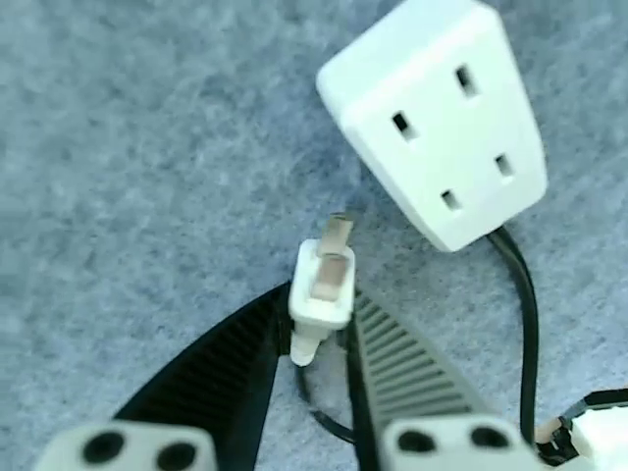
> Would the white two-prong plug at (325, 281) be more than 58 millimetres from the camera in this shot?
yes
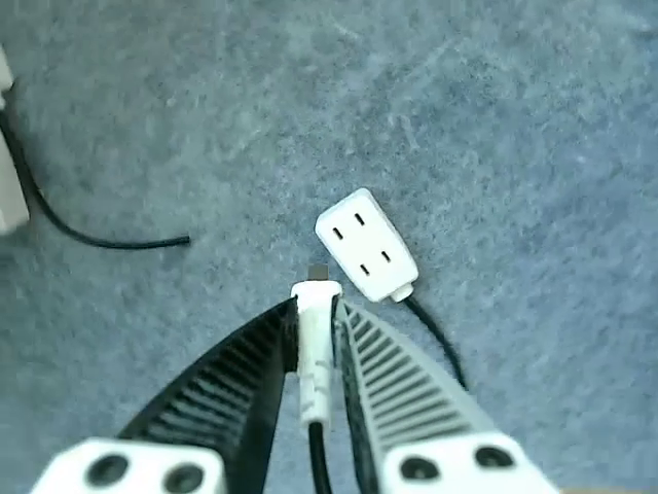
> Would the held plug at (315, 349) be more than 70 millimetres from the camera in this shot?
yes
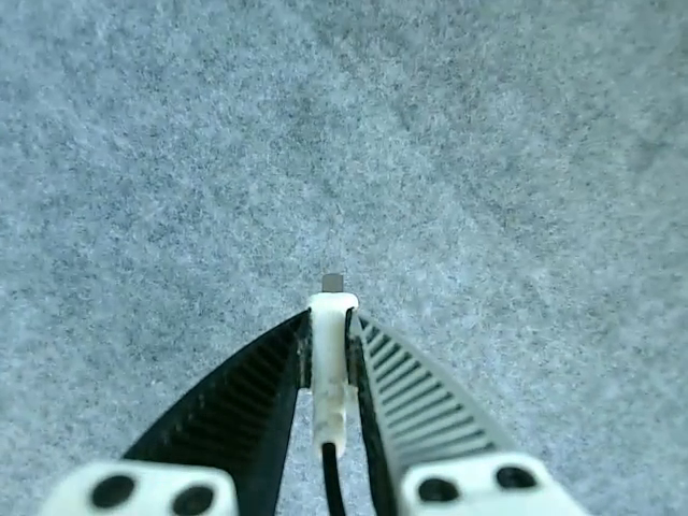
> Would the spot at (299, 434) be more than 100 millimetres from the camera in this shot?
yes
